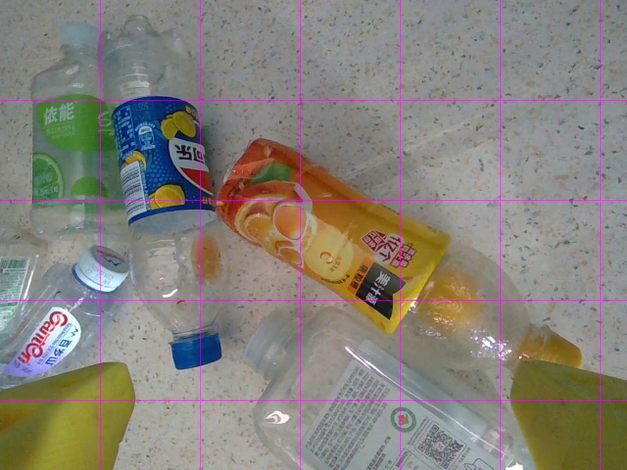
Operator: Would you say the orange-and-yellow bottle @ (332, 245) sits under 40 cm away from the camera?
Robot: Yep
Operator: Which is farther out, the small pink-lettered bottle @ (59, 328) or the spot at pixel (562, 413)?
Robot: The small pink-lettered bottle @ (59, 328)
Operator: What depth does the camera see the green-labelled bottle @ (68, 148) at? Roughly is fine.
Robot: 26 cm
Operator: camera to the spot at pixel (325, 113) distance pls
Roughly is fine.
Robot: 27 cm
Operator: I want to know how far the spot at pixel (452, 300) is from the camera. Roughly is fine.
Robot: 18 cm
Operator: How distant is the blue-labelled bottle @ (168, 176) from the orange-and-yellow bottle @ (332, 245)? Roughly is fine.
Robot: 11 cm
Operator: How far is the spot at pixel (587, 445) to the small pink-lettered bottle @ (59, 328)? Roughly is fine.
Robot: 29 cm
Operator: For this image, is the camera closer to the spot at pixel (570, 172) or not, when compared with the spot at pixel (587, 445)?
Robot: Nope
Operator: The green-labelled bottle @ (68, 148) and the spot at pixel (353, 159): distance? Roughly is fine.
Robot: 19 cm
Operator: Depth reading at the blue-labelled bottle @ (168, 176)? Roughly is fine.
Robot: 23 cm
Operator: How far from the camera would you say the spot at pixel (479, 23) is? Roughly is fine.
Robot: 24 cm
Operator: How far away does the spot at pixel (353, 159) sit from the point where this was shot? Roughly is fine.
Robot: 26 cm
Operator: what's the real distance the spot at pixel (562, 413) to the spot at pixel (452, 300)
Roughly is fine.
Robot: 10 cm
